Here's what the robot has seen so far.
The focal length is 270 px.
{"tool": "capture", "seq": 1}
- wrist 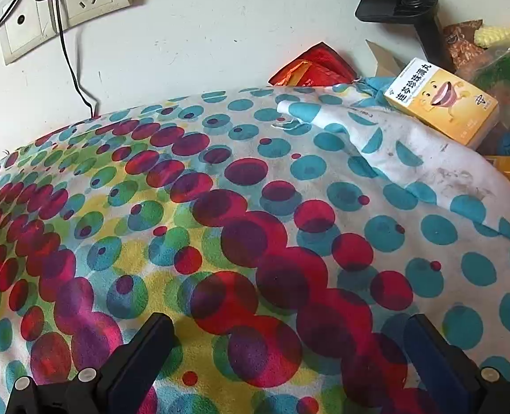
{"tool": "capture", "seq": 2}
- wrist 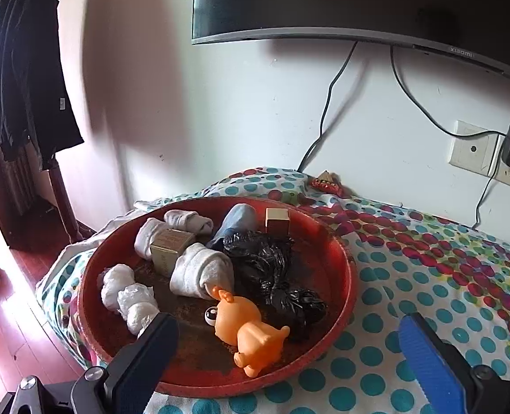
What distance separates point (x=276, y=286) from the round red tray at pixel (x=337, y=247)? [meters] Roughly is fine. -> It's about 0.11 meters.
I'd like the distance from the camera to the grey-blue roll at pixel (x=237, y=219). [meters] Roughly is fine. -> Around 0.37 meters.
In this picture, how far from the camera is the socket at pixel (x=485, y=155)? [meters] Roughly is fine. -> Approximately 0.36 meters.
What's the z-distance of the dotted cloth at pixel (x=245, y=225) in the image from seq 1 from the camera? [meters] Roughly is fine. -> Approximately 0.15 meters.
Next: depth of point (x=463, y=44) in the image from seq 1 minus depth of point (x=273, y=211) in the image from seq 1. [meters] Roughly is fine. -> 0.04 meters more distance.
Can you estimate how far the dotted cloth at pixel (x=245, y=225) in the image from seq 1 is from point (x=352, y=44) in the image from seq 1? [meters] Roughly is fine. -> About 0.25 meters, straight-line.
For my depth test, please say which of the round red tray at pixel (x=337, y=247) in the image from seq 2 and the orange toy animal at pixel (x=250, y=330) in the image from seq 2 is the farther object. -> Farther: the round red tray
